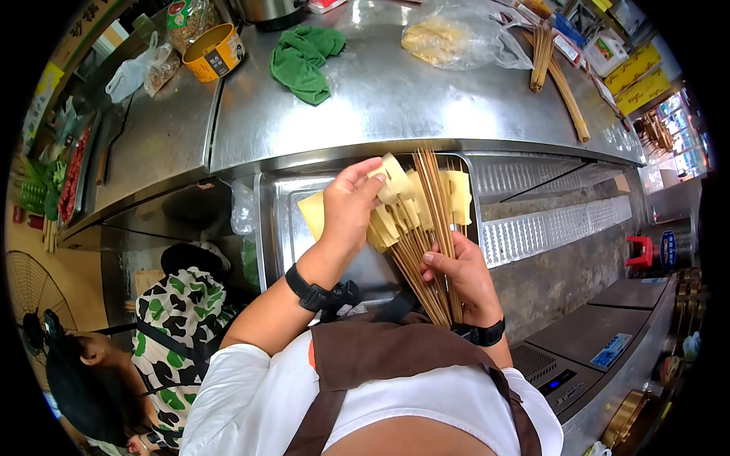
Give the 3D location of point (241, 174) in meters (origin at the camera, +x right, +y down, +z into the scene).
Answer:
(-0.218, -0.104, 0.380)

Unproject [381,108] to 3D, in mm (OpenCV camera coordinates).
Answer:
(32, -188, 324)

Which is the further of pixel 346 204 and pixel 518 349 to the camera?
pixel 518 349

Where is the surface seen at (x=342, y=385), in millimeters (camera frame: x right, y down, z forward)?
(-15, 125, 159)

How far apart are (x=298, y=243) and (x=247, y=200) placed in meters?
0.118

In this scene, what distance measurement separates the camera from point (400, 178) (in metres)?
0.306

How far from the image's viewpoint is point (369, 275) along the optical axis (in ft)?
1.308

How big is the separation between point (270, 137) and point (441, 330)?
1.171 ft

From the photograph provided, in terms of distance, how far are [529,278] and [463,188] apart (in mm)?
1173

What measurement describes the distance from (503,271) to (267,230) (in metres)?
1.201

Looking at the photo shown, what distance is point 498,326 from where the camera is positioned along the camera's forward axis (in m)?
0.282

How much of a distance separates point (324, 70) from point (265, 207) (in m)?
0.262

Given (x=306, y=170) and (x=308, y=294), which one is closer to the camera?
(x=308, y=294)

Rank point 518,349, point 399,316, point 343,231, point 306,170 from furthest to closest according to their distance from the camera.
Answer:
point 518,349, point 306,170, point 399,316, point 343,231

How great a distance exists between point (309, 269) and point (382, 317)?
125 mm

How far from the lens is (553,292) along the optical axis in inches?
43.26

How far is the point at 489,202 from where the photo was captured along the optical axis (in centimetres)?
114.5

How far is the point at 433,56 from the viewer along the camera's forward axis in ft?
1.065

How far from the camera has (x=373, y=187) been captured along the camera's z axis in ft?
0.921

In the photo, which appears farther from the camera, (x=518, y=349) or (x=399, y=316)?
(x=518, y=349)

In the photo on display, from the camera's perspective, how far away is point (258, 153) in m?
0.313

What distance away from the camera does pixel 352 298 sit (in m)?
0.309

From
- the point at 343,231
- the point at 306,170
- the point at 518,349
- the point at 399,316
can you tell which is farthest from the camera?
the point at 518,349
